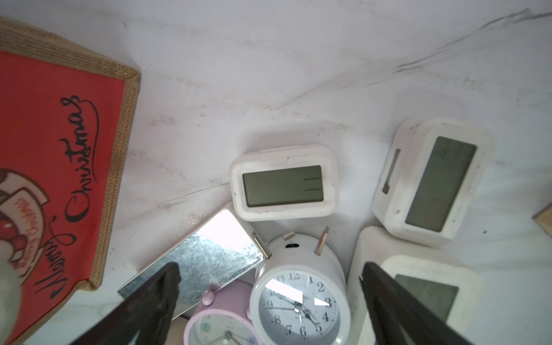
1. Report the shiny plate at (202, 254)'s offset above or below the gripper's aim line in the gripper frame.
66mm down.
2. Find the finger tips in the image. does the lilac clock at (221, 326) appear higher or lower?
Lower.
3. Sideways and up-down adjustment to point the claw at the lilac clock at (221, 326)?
51mm left, then 137mm down.
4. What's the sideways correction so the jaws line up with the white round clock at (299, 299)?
24mm right.
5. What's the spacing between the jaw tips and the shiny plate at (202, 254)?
115mm.
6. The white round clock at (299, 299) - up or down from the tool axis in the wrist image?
Down.
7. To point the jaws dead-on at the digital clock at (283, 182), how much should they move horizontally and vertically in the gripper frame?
10mm right, then 5mm up.
